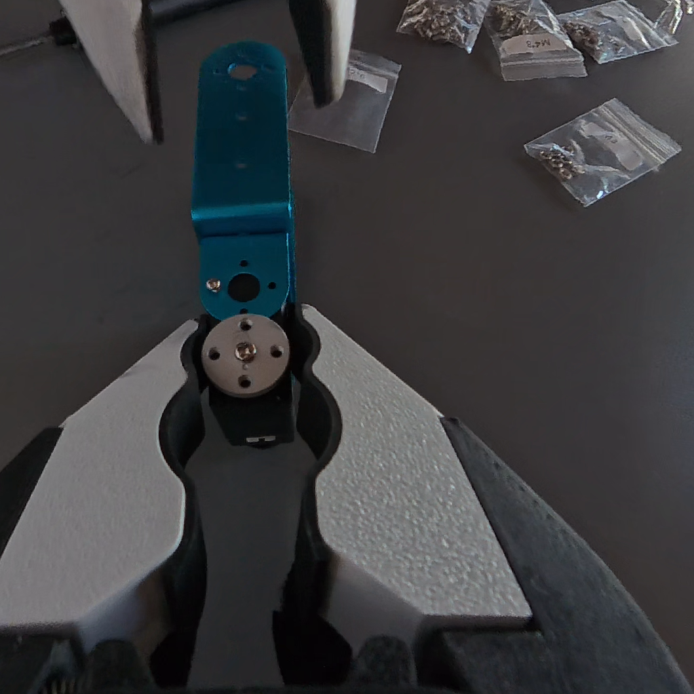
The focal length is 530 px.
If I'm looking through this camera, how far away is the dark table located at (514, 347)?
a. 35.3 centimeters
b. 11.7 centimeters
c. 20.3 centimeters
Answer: c.
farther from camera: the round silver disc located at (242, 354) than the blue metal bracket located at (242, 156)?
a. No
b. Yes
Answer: a.
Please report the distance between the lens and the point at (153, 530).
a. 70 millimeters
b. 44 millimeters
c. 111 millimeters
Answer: a.
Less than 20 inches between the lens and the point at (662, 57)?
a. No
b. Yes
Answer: b.
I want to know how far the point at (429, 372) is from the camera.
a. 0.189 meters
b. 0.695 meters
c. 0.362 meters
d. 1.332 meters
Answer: a.
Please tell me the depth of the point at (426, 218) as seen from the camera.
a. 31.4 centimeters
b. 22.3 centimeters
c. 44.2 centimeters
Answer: b.
